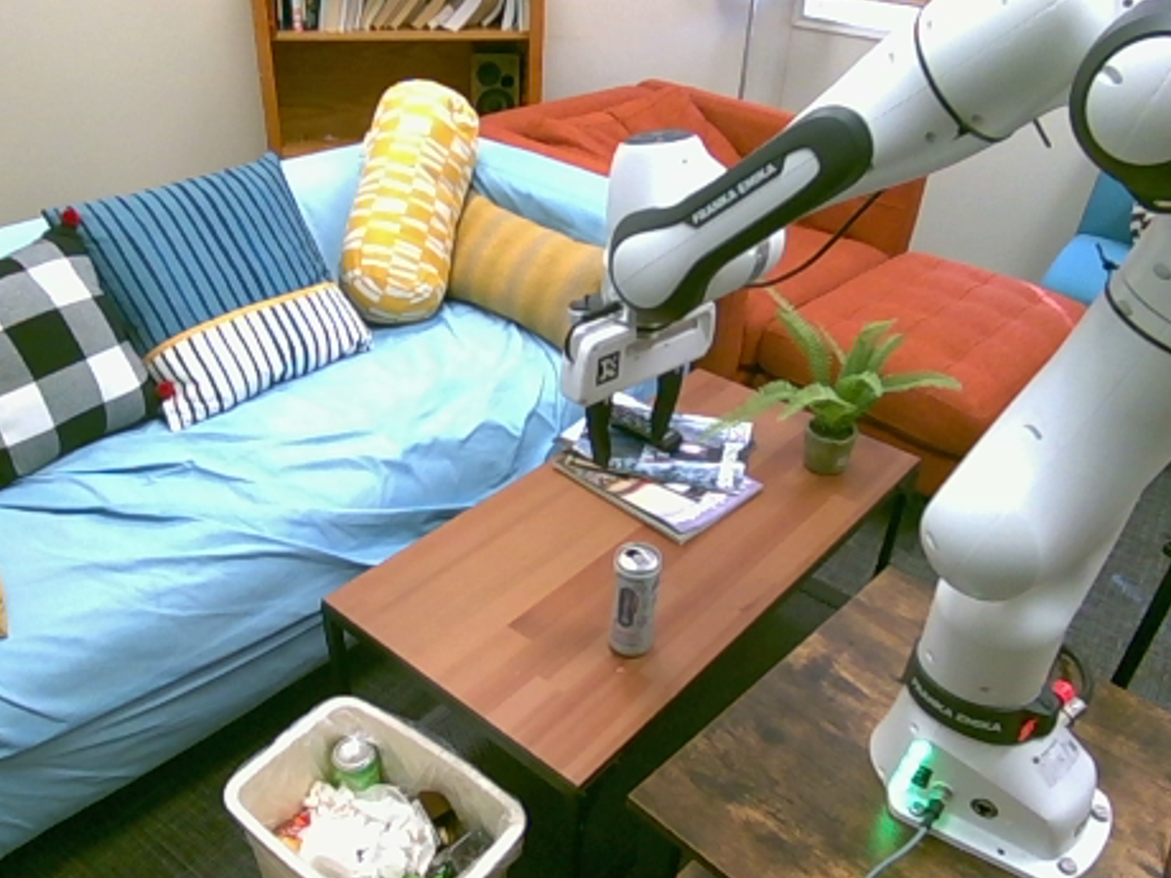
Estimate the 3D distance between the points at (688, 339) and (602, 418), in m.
0.130
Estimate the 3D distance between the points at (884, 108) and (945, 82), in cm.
4.2
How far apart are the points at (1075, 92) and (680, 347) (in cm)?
47.0
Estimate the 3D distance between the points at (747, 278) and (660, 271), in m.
0.108
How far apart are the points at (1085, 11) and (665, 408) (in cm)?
57.3
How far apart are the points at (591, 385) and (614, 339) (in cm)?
5.0
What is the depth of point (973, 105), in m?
0.683
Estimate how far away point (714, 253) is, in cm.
80.6
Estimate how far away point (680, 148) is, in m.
0.909
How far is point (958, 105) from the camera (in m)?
0.687
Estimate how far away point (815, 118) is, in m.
0.726
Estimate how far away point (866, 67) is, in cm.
72.2
